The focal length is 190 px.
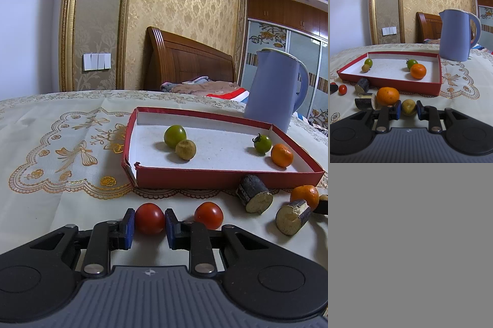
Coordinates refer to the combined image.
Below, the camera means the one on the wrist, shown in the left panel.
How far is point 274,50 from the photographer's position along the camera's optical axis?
0.369 metres

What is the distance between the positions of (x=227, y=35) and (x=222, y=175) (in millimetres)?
2664

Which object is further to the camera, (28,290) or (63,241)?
(63,241)

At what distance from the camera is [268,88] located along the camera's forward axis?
0.423 meters

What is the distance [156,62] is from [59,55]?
651 mm

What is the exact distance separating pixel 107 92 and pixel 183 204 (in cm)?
51.5

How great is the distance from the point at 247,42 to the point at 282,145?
371.9cm

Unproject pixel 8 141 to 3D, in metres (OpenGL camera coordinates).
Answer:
(-0.271, 0.041, -0.249)

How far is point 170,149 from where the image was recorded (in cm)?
28.2

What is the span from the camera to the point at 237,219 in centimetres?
18.2

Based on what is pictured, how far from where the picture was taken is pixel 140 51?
1.081 metres

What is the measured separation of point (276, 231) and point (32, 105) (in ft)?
2.029

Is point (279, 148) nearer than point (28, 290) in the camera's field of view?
No

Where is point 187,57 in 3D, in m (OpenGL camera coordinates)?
(0.207, 0.870, -1.367)

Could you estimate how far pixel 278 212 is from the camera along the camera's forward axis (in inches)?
6.87

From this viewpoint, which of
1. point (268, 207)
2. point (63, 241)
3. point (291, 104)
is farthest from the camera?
point (291, 104)

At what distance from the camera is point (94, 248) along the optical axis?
0.070 meters

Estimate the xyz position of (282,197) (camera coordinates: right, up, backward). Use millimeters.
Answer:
(164, -45, -218)

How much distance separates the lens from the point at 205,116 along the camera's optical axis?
361 millimetres

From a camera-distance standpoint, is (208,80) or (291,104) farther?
(208,80)

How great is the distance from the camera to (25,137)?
0.884 ft

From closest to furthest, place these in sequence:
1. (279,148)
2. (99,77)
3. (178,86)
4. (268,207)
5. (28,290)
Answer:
1. (28,290)
2. (268,207)
3. (279,148)
4. (99,77)
5. (178,86)

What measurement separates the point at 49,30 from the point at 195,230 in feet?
3.302
